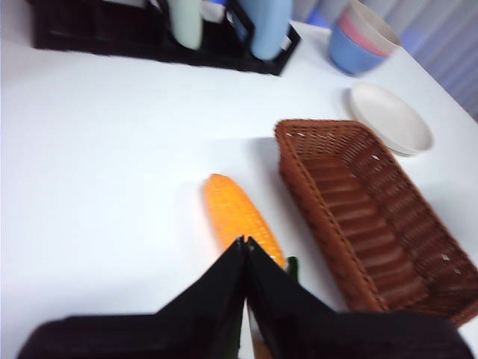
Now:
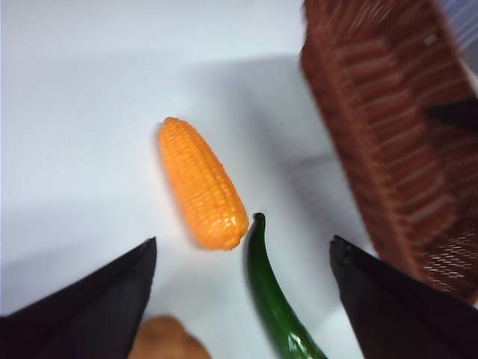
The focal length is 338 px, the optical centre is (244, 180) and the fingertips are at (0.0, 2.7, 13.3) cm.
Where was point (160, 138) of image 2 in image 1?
[206, 190]
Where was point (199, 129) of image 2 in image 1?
[235, 184]
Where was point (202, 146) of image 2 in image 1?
[242, 195]
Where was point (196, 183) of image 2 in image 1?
[238, 226]
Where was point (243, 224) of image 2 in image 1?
[280, 262]
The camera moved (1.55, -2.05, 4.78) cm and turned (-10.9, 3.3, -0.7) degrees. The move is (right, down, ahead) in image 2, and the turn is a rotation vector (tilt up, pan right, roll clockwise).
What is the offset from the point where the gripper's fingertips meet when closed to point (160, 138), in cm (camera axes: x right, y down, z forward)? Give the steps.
In image 1: (206, 190)
Lens distortion: small
With the camera's turn undone = (206, 190) rotated by (10.9, -3.3, 0.7) degrees = (186, 124)
Disparity in x = 186 - 160 = 26 px
Pixels from centre = 186 - 244 = -58 px
Depth = (focal length * move right - pixels from centre * move ahead) / disparity = (338 * 1.55 - (-58) * 4.78) / 26 = (523.9 - (-277.24)) / 26 = 801.14 / 26 = 30.8 cm
Right of the camera = (x - centre x) * depth / focal length = (160 - 244) * 30.8 / 338 = -7.7 cm
Down from the camera = (y - centre y) * depth / focal length = (138 - 180) * 30.8 / 338 = -3.8 cm
Offset = (right, down, depth) - fingertips = (-7.7, -3.8, 30.8) - (0.0, 2.7, 13.3) = (-7.7, -6.5, 17.5) cm
Would the fingertips close on that exact spot? no
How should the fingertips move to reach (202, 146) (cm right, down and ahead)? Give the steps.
In image 1: (242, 195)
Lens distortion: small
With the camera's turn undone = (242, 195) rotated by (10.9, -3.3, 0.7) degrees = (223, 130)
Disparity in x = 223 - 202 = 21 px
Pixels from centre = 223 - 244 = -21 px
Depth = (focal length * move right - pixels from centre * move ahead) / disparity = (338 * 1.55 - (-21) * 4.78) / 21 = (523.9 - (-100.38)) / 21 = 624.28 / 21 = 29.7 cm
Right of the camera = (x - centre x) * depth / focal length = (202 - 244) * 29.7 / 338 = -3.7 cm
Down from the camera = (y - centre y) * depth / focal length = (146 - 180) * 29.7 / 338 = -3.0 cm
Offset = (right, down, depth) - fingertips = (-3.7, -3.0, 29.7) - (0.0, 2.7, 13.3) = (-3.7, -5.7, 16.4) cm
Would the fingertips close on that exact spot? no
